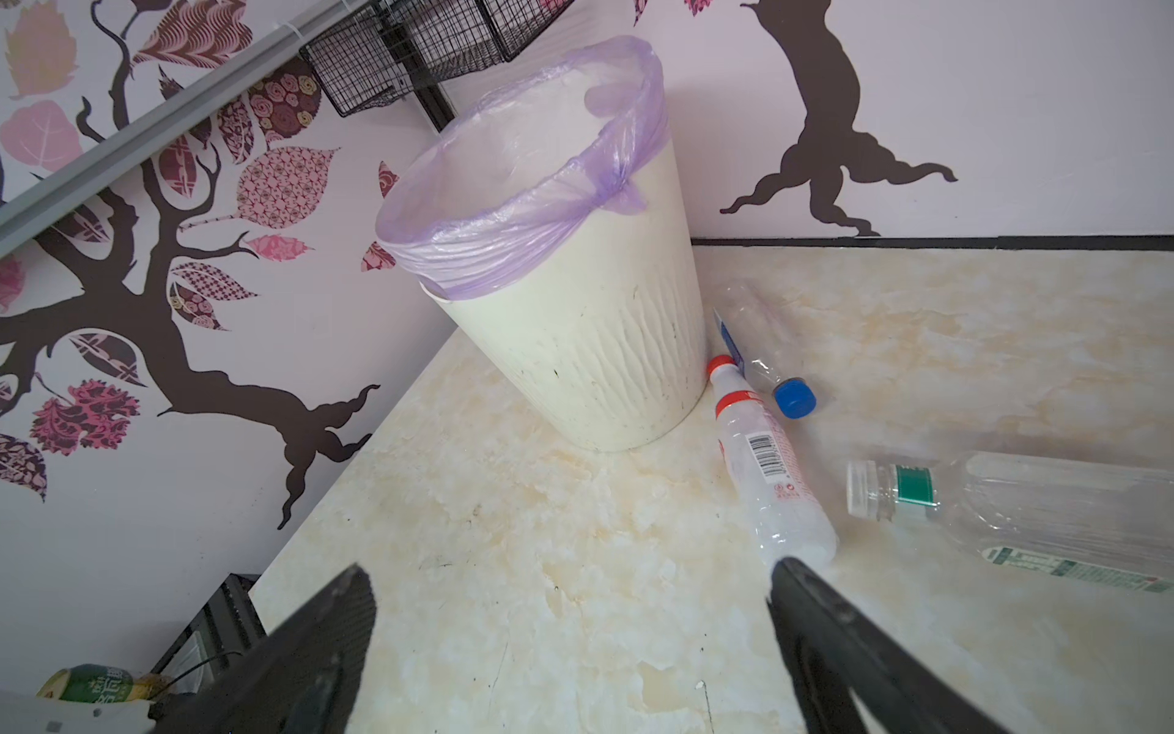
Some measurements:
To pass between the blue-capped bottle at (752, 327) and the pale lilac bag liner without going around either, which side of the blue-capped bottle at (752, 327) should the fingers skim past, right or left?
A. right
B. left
B. left
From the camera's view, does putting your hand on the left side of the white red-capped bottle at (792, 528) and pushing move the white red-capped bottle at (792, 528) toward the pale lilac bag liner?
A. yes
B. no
B. no
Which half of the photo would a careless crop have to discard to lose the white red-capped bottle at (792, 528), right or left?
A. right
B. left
A. right
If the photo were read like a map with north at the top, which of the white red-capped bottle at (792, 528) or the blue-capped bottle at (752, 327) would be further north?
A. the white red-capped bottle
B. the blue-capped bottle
B. the blue-capped bottle
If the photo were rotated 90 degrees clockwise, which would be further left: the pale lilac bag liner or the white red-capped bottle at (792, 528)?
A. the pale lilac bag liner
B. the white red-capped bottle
B. the white red-capped bottle
